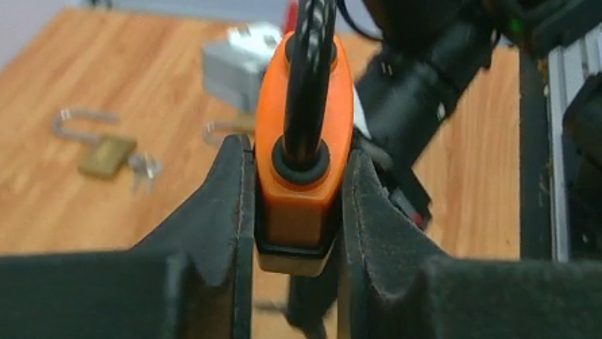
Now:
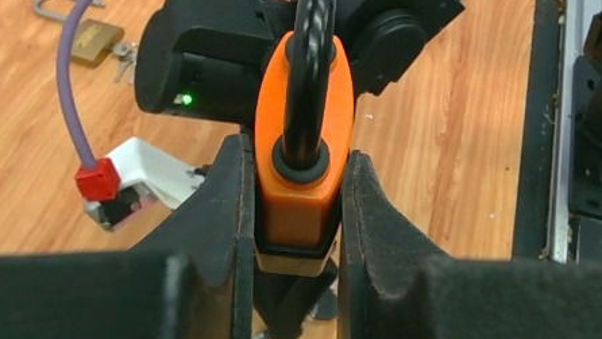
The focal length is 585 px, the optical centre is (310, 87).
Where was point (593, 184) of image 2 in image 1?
[591, 250]
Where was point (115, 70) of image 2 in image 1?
[131, 182]
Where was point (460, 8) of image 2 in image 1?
moved
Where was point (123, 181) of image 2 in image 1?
hidden
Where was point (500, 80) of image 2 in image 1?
[493, 155]
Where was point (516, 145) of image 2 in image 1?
[514, 218]
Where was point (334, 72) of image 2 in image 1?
moved
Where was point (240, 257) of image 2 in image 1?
on the gripper
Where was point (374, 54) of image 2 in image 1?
moved
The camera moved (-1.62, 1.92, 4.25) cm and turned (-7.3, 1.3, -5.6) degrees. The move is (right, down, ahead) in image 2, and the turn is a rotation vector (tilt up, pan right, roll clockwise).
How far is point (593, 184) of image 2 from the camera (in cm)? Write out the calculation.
Match in image 1: (591, 250)
Lens distortion: small
Corrected for the turn = (591, 250) rotated by (7.3, -1.3, 5.6) degrees = (554, 196)
Shift in x = 554 - 593 = -39 px
Pixels from centre = 554 - 310 = 244 px
Depth = (focal length * move right - pixels from centre * move ahead) / shift = (585 * (-1.62) - 244 * 4.25) / (-39) = (-947.7 - 1037) / (-39) = -1984.7 / (-39) = 50.9 cm
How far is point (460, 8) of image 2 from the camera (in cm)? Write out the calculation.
Match in image 1: it moved, so can't triangulate
Estimated depth: about 30.8 cm
